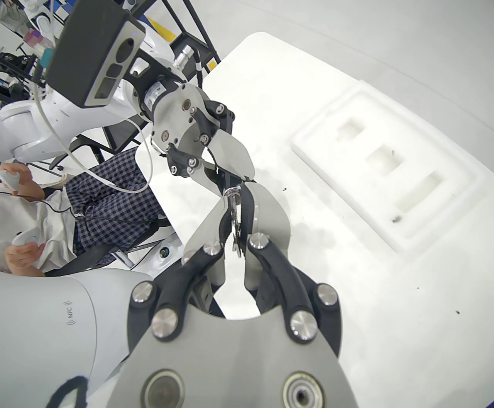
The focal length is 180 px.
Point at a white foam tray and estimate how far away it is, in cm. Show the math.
Pixel: (385, 163)
Endpoints: (348, 203), (427, 123)
Size in the image = √((427 - 348)² + (203 - 123)²) = 112 px
Real size ≈ 22.2 cm
Depth = focal length × real size / size in the image = 180 × 22.2 / 112 = 35.7 cm
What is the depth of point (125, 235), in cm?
67.3
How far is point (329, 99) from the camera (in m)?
0.436
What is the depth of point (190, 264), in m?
0.078
